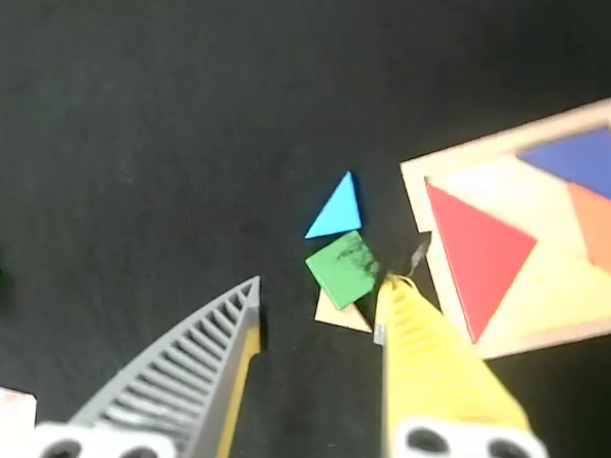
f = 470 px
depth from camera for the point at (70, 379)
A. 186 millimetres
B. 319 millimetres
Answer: B.
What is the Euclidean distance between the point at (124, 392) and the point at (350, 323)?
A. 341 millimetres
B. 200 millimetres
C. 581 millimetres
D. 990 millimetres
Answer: B.
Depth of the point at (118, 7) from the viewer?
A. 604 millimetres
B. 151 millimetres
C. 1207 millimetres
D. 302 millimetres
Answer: D.
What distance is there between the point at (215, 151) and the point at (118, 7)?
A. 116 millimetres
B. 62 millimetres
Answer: A.
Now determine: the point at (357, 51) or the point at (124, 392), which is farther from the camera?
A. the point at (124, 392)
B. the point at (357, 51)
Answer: B.
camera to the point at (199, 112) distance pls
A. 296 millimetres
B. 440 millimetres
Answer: A.
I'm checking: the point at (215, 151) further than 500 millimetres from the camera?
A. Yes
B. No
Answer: B.
